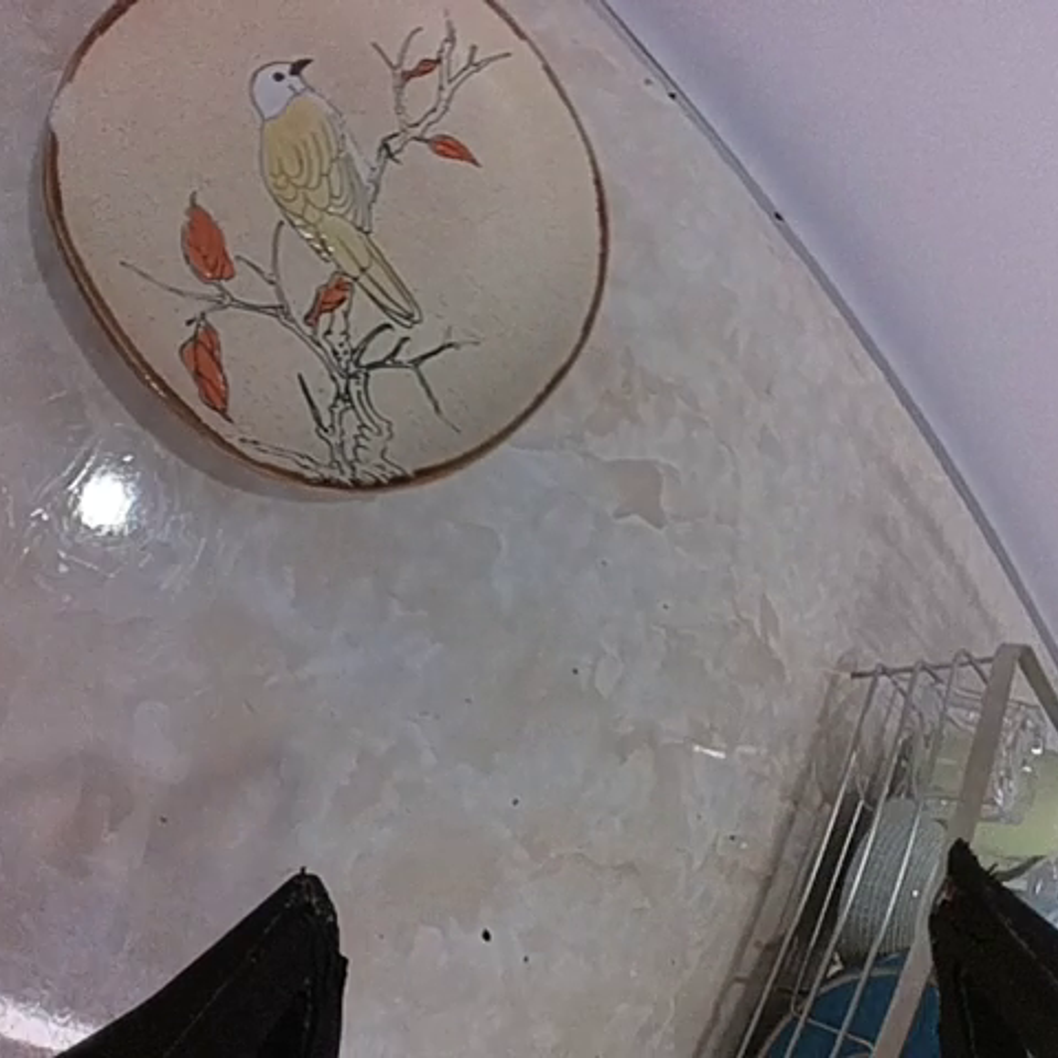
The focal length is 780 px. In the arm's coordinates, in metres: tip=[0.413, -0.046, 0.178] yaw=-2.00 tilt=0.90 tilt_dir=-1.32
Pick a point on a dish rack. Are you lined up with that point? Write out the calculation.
Dish rack: at (889, 726)
Going straight down, the gripper lands at: (246, 728)
Gap right in the image ≈ 0.406 m
Gap up in the image ≈ -0.061 m
Image right, in the arm's axes = (cos(yaw), sin(yaw)) = (cos(-2.00), sin(-2.00)) = (-0.416, -0.909)
Image up, in the arm's axes = (-sin(yaw), cos(yaw)) = (0.909, -0.416)
Move = gap right × image right + gap up × image up = 0.406 × (-0.416, -0.909) + (-0.061) × (0.909, -0.416) = (-0.224, -0.344) m
Target = tip + move = (0.413, -0.046) + (-0.224, -0.344) = (0.189, -0.390) m
Length of the move = √((-0.224)² + (-0.344)²) = 0.411 m
Lined up (within 0.02 m)? 0.411 ≥ 0.02, so no
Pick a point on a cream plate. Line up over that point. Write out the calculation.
Cream plate: at (329, 214)
Going straight down, the gripper lands at: (246, 728)
Gap right in the image ≈ 0.019 m
Gap up in the image ≈ 0.161 m
Image right, in the arm's axes = (cos(yaw), sin(yaw)) = (cos(-2.00), sin(-2.00)) = (-0.416, -0.909)
Image up, in the arm's axes = (-sin(yaw), cos(yaw)) = (0.909, -0.416)
Move = gap right × image right + gap up × image up = 0.019 × (-0.416, -0.909) + 0.161 × (0.909, -0.416) = (0.138, -0.084) m
Target = tip + move = (0.413, -0.046) + (0.138, -0.084) = (0.551, -0.130) m
Length of the move = √(0.138² + (-0.084)²) = 0.162 m
Lined up before moving (within 0.02 m)? 0.162 ≥ 0.02, so no
